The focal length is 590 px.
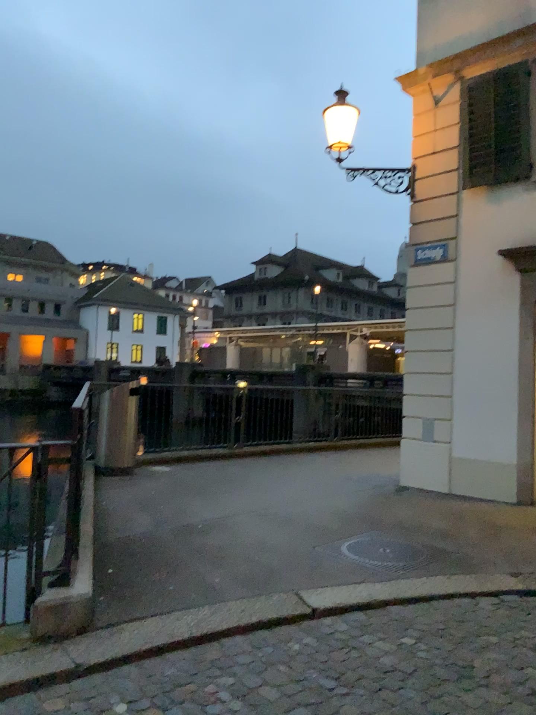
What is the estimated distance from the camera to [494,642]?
3.13 m

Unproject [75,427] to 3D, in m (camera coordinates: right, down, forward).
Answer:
(-1.09, 0.44, 3.37)

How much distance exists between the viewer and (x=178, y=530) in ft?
15.2

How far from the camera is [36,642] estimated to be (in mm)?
3090

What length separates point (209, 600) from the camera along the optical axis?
11.6ft

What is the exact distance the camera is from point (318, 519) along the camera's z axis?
496 cm

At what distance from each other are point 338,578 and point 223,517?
115cm

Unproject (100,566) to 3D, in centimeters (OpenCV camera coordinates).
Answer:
(-113, 148, 403)

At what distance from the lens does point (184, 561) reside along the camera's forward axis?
422cm

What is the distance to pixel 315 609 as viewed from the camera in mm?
3480

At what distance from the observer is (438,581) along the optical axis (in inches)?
158

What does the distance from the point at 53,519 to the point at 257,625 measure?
1.30 metres

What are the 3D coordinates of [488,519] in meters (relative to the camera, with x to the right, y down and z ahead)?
(1.84, 1.41, 4.93)

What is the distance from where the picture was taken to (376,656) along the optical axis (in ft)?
9.60

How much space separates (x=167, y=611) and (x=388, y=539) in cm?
202
